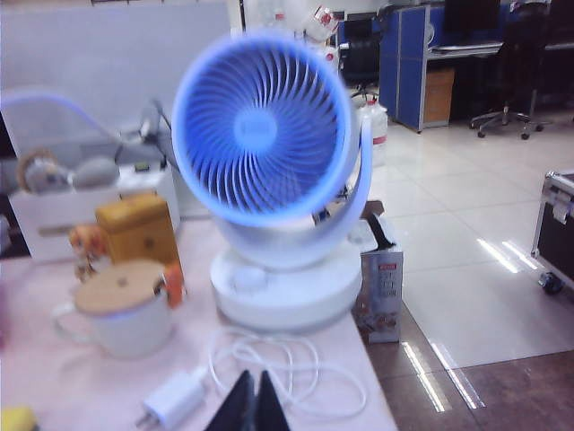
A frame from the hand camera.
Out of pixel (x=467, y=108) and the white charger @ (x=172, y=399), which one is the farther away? Pixel (x=467, y=108).
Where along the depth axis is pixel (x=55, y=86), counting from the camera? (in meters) 0.812 m.
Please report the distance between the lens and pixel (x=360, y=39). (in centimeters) 500.9 cm.
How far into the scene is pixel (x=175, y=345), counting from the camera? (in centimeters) 49.5 cm.
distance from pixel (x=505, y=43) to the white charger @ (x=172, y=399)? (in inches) 188.9 in.
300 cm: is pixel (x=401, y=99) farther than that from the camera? Yes.
